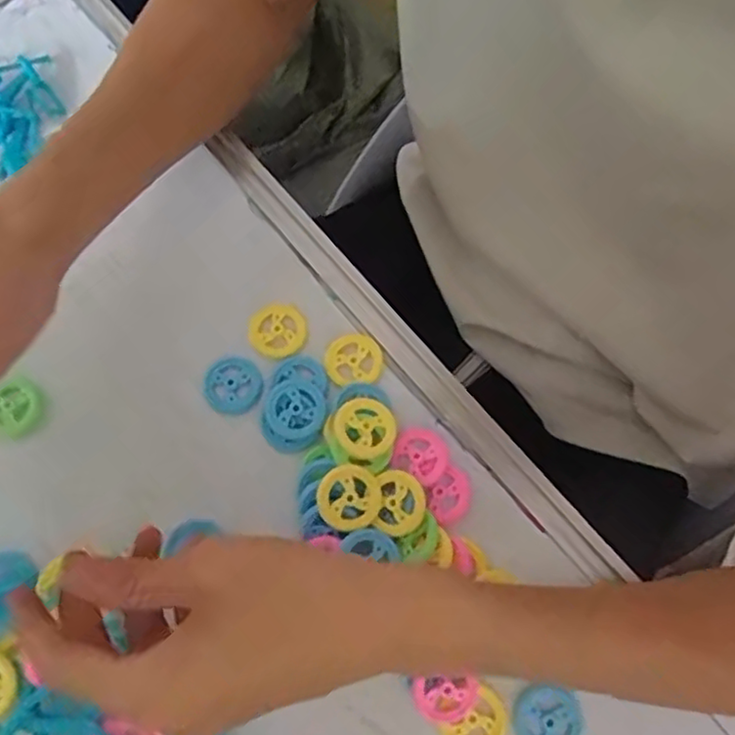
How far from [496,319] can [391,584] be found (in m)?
0.245

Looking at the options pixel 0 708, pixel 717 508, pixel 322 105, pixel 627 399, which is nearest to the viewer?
pixel 0 708

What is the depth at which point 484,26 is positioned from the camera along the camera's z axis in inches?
12.57

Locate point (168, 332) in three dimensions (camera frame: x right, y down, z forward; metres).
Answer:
(-0.112, -0.020, 0.370)

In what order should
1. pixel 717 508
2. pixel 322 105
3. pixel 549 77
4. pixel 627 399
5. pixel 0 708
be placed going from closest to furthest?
pixel 0 708 → pixel 549 77 → pixel 627 399 → pixel 717 508 → pixel 322 105

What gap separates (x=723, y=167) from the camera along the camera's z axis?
0.302m

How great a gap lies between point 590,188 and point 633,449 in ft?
0.600

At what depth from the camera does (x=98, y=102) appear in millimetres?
306

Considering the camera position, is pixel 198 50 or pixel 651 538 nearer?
pixel 198 50

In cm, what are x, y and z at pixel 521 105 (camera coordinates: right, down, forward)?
(8.0, -13.6, 34.1)

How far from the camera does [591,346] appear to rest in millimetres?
418

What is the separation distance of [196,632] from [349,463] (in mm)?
112

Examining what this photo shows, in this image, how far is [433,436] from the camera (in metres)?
0.327

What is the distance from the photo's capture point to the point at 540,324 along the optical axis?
1.401 feet

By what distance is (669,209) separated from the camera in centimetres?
33.3

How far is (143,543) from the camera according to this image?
0.265m

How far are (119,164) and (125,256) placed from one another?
0.209 ft

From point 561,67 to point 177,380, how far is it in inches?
10.08

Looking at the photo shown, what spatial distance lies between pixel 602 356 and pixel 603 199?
0.354ft

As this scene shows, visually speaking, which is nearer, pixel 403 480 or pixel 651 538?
pixel 403 480

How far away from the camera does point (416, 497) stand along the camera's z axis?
1.005 feet

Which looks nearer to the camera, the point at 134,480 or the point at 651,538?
the point at 134,480

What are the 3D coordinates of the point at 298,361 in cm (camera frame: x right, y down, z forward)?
(-3.6, -0.3, 34.1)
